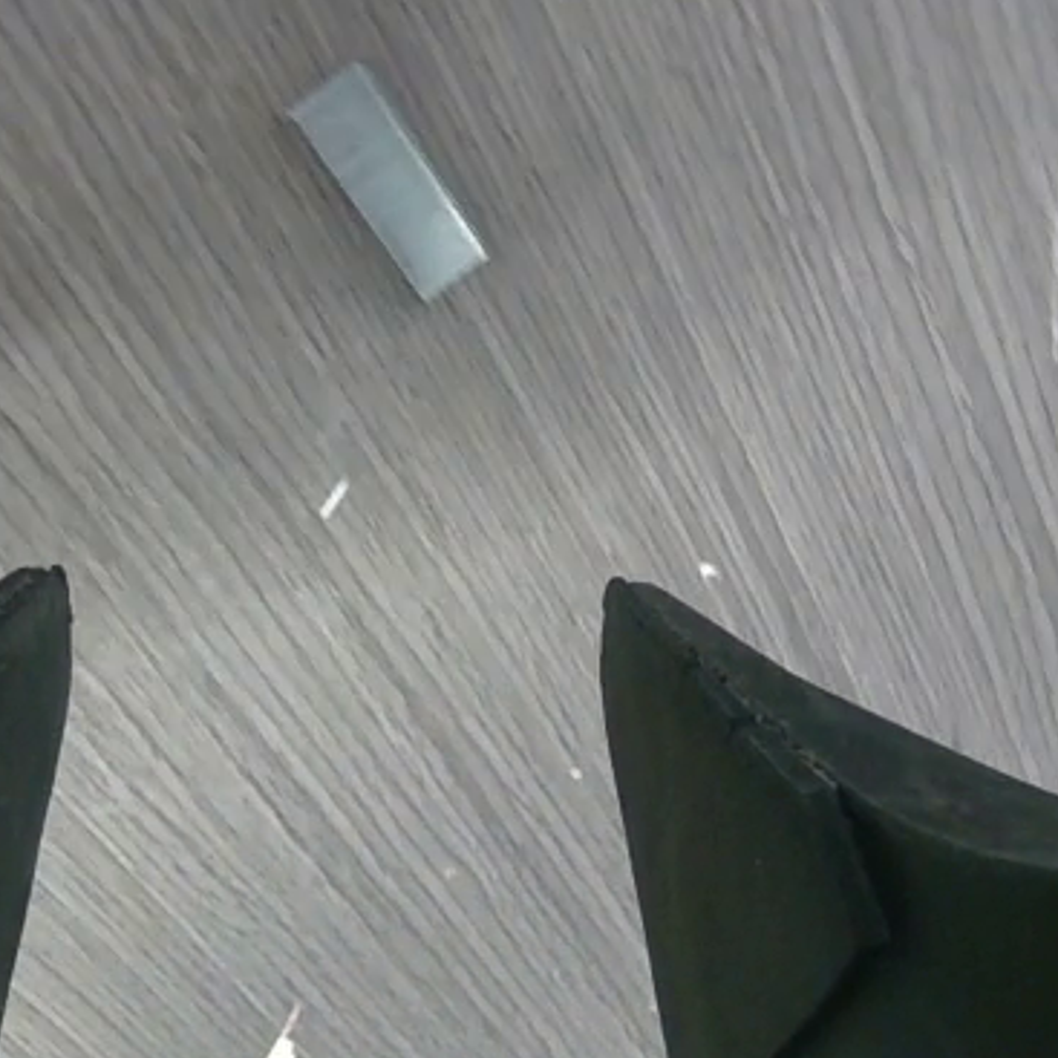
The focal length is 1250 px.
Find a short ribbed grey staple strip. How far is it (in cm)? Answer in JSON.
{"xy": [347, 119], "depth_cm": 17.4}
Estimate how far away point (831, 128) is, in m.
0.190
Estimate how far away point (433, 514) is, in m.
0.202
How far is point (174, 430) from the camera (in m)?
0.188
